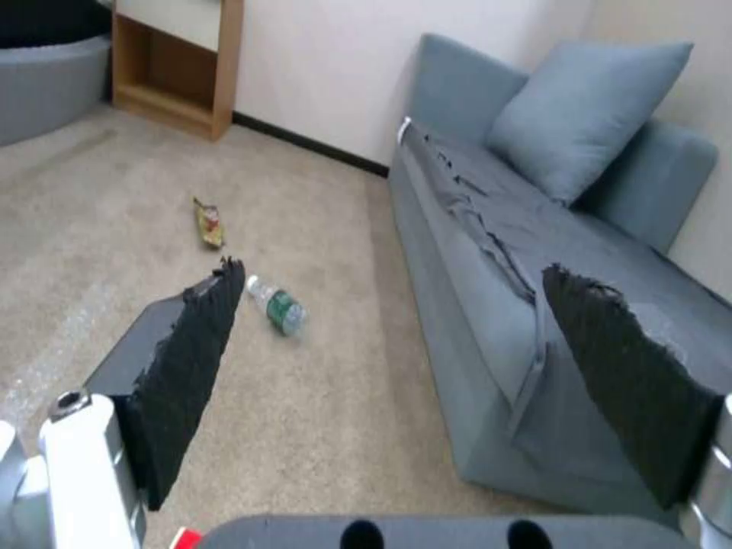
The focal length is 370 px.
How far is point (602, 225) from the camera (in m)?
1.178
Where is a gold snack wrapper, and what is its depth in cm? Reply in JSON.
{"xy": [207, 214], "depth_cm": 108.7}
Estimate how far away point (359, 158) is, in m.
1.957
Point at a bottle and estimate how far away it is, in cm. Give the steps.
Position in the image: (286, 313)
Opposite edges: (249, 277), (299, 327)
Size in the image = sqrt((299 - 249)^2 + (327 - 277)^2) = 71 px
Real size: about 16.0 cm
Distance from the camera = focal length * real size / size in the image = 370 * 16.0 / 71 = 83.4 cm
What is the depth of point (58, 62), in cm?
112.1
